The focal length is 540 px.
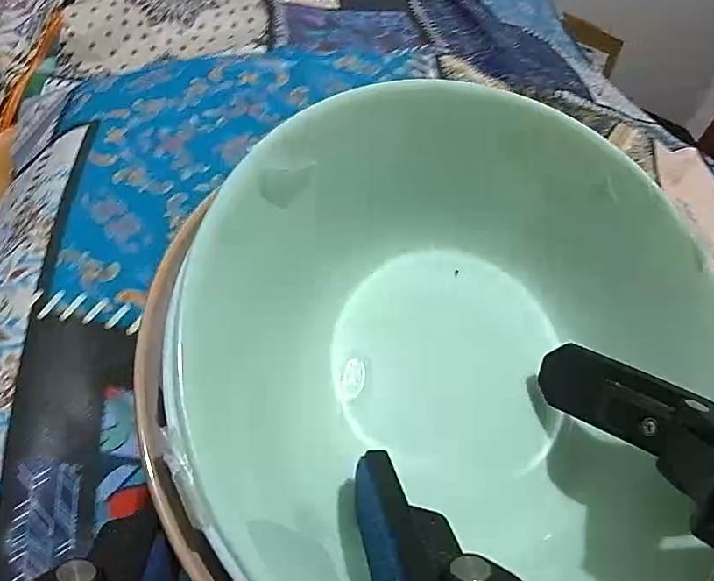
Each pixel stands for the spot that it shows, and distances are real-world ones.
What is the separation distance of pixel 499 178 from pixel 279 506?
11.0cm

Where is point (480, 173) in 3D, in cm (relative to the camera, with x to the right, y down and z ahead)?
(3.7, -3.4, 15.3)

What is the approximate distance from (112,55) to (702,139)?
249.7 cm

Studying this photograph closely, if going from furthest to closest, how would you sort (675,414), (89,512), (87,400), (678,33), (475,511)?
1. (678,33)
2. (87,400)
3. (89,512)
4. (475,511)
5. (675,414)

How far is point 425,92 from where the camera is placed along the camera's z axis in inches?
5.36

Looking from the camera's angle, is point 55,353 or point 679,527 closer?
point 679,527

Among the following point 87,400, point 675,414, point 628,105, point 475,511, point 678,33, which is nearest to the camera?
point 675,414

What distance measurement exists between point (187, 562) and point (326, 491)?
0.140 feet

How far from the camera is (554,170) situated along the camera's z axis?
0.490 feet

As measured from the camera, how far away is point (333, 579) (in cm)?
9.1

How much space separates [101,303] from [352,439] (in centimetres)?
13.8

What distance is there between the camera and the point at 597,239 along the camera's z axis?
15.4 centimetres

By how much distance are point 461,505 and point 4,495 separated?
0.15 m

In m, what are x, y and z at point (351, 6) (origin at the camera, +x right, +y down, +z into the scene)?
(0.005, -0.382, 0.655)

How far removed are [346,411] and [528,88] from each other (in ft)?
1.73

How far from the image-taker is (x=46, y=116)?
0.33 metres

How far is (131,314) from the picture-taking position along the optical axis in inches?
8.58

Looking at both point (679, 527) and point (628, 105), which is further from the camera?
point (628, 105)

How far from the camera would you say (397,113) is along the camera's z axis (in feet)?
0.44

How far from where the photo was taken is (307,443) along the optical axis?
0.12m

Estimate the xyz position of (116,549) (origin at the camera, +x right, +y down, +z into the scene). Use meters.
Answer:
(-0.038, 0.042, 0.074)

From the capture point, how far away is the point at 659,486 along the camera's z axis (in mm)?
130

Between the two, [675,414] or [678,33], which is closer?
[675,414]
